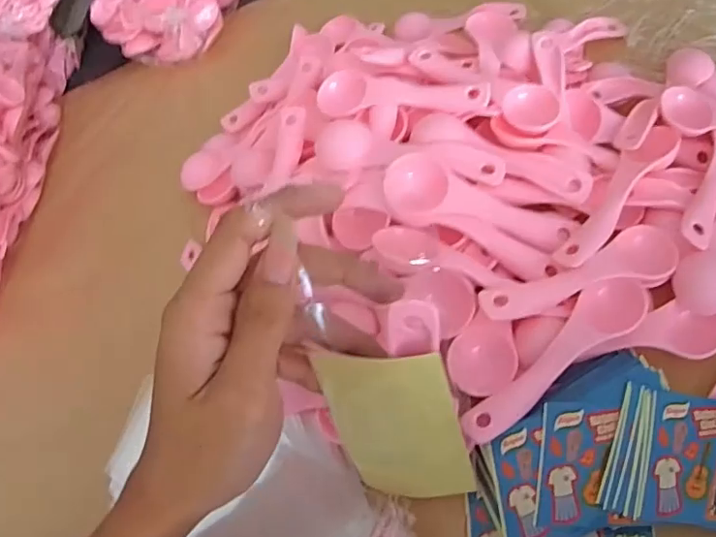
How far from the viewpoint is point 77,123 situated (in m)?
0.570

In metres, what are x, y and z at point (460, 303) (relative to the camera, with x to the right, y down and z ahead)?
(0.054, 0.018, 0.309)

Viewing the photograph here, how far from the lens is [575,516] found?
0.245 meters

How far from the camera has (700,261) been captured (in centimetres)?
27.7

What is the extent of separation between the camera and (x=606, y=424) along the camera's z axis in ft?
0.851

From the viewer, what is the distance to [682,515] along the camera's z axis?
22.8 cm

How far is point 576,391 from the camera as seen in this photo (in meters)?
0.276

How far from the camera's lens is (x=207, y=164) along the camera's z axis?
44.2cm

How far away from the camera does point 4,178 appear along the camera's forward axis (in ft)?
1.429

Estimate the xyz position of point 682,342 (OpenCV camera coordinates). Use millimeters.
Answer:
(167, 40, 271)

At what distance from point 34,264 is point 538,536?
1.575 ft

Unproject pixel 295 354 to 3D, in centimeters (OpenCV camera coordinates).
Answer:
(-2.7, 3.7, 25.7)

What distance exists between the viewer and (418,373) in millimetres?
230
